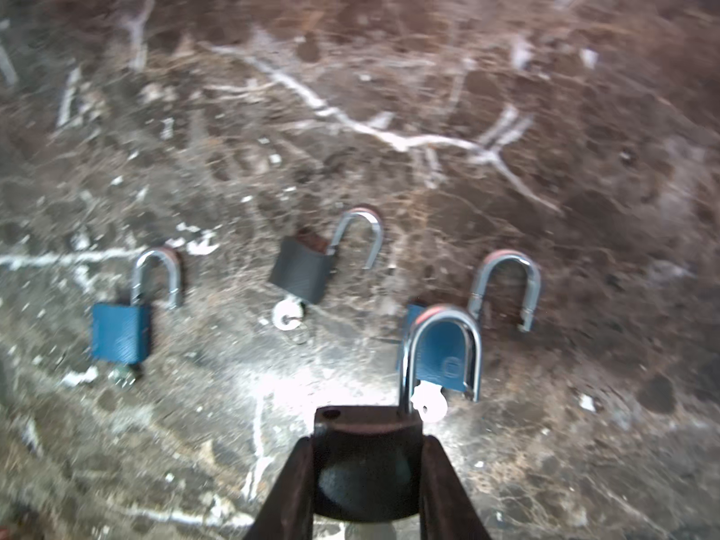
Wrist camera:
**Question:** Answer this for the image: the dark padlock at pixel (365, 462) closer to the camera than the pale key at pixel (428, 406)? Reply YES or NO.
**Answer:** YES

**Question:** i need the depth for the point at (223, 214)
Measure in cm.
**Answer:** approx. 19.3 cm

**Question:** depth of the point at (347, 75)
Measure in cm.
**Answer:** approx. 17.5 cm

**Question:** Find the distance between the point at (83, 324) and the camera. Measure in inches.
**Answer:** approx. 8.6 in

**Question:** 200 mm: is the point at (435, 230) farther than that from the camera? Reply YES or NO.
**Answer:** NO

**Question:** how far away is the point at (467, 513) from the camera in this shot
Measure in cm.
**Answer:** approx. 6.0 cm

